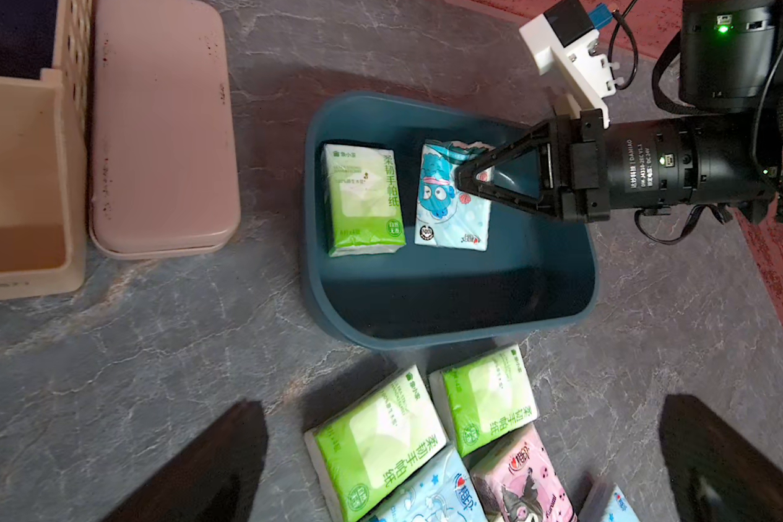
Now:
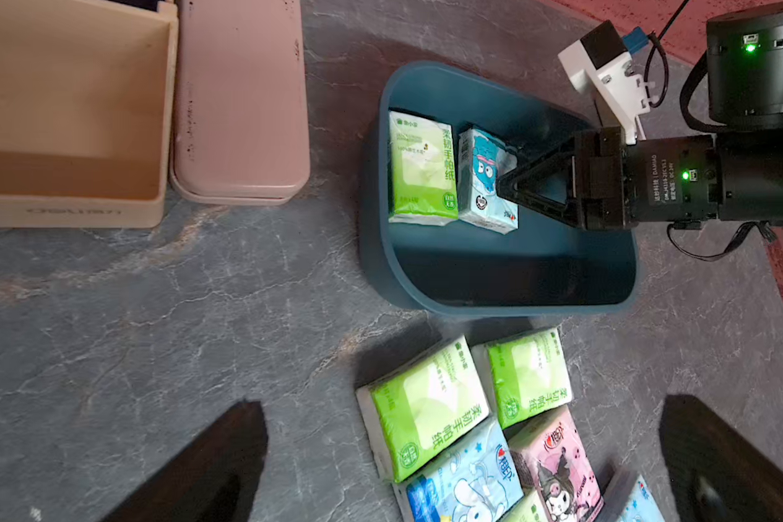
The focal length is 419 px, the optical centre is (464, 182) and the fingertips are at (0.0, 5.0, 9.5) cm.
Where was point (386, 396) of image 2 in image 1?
[330, 438]
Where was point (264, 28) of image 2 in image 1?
[186, 75]
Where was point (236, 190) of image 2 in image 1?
[161, 243]
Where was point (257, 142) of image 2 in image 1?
[179, 192]
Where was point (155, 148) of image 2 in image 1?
[59, 214]
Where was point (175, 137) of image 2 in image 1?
[90, 197]
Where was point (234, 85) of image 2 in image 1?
[153, 137]
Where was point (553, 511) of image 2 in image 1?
out of view
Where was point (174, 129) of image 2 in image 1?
[89, 190]
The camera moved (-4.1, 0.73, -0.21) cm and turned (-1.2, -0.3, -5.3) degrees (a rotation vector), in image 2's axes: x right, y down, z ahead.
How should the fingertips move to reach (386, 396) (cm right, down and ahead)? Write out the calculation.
Same point in image 1: (330, 438)
Lens distortion: small
Without the rotation = (330, 438) rotated by (1.2, 0.3, 5.3) degrees = (312, 413)
Shift in x = 312 - 386 = -74 px
Pixels from centre = 312 - 464 = -152 px
Depth = (focal length × move right - pixels from centre × move ahead) / shift = (419 × (-4.1) - (-152) × (-0.21)) / (-74) = (-1717.9 - 31.92) / (-74) = -1749.82 / (-74) = 23.6 cm
Right of the camera ≈ -4.4 cm
Down from the camera ≈ 11.3 cm
From the fingertips = (right, down, depth) - fingertips = (-4.4, 11.3, 23.6) - (0.0, 5.0, 9.5) = (-4.4, 6.3, 14.1) cm
If I closed now, would that point be between the fingertips? no
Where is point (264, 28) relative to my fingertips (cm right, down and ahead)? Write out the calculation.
Same point in image 1: (186, 75)
Lens distortion: small
Without the rotation = (186, 75) rotated by (1.2, 0.3, 5.3) degrees = (199, 41)
Shift in x = 199 - 264 = -65 px
Pixels from centre = 199 - 464 = -265 px
Depth = (focal length × move right - pixels from centre × move ahead) / shift = (419 × (-4.1) - (-265) × (-0.21)) / (-65) = (-1717.9 - 55.65) / (-65) = -1773.55 / (-65) = 27.3 cm
Right of the camera ≈ -13.1 cm
Down from the camera ≈ -9.5 cm
From the fingertips = (right, down, depth) - fingertips = (-13.1, -9.5, 27.3) - (0.0, 5.0, 9.5) = (-13.1, -14.5, 17.8) cm
If I closed now, would that point be between the fingertips? no
